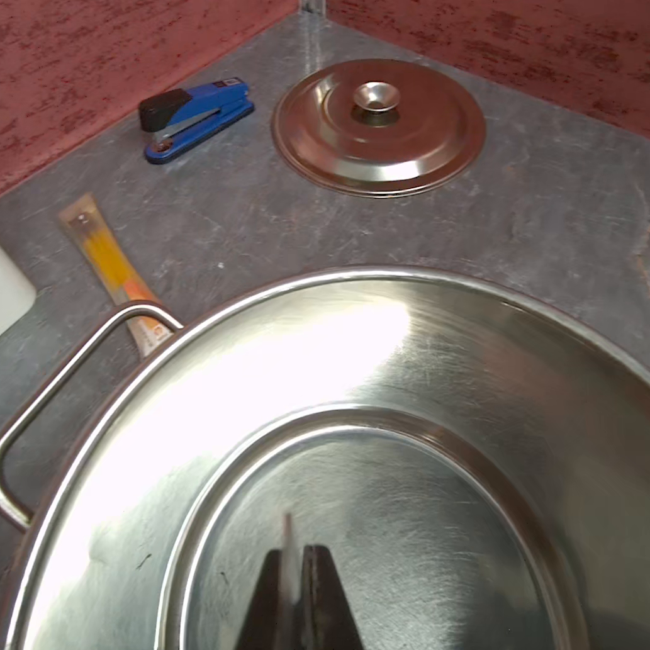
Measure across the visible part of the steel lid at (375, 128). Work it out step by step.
Actual span ≈ 26.2 cm
Opposite edges: (272, 128), (484, 128)
Span in the image = 484 - 272 = 212 px
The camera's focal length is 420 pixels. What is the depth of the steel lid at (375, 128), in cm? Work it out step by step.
Distance = focal length · actual span / span in the image = 420 · 26.2 / 212 = 51.9 cm
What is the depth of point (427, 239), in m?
0.439
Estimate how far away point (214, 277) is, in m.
0.424
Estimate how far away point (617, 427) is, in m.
0.190
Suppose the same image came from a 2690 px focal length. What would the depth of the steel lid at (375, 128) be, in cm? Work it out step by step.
Distance = focal length · actual span / span in the image = 2690 · 26.2 / 212 = 332.4 cm
